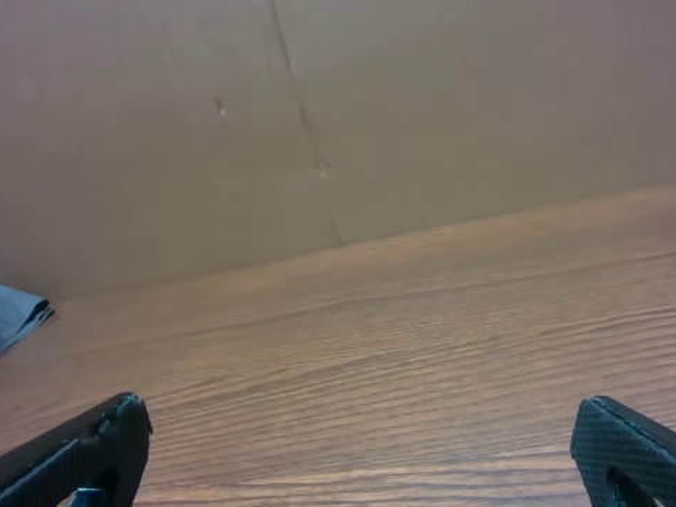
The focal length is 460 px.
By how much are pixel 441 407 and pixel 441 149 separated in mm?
348

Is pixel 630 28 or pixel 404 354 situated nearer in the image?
pixel 404 354

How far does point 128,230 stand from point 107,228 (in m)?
0.03

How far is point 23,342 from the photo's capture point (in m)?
0.65

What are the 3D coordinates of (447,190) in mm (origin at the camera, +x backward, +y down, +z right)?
(-599, -83, 145)

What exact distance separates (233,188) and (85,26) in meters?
0.25

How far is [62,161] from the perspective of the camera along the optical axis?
638mm

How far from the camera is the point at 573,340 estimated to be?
1.182 feet

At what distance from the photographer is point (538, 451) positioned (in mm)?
283

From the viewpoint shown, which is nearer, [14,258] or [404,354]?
[404,354]

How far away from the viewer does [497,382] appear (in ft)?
1.12

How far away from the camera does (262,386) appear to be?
0.42m

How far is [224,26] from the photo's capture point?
540mm

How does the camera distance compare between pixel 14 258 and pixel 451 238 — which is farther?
pixel 14 258

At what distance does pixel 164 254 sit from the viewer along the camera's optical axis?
0.69 meters

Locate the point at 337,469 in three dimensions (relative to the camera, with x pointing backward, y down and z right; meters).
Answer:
(-0.315, 0.149, 0.000)

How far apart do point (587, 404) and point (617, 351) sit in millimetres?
299
